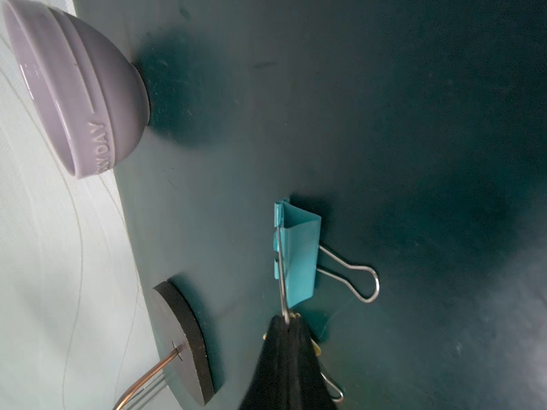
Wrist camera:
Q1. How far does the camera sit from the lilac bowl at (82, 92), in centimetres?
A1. 15.7 cm.

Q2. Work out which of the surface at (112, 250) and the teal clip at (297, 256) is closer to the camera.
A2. The teal clip at (297, 256).

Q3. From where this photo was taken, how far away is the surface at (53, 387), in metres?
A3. 0.523 m.

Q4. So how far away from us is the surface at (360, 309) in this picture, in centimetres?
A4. 12.0 cm.

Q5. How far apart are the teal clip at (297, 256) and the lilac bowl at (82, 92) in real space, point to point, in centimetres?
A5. 17.4 cm.

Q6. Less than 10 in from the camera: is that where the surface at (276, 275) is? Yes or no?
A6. Yes.

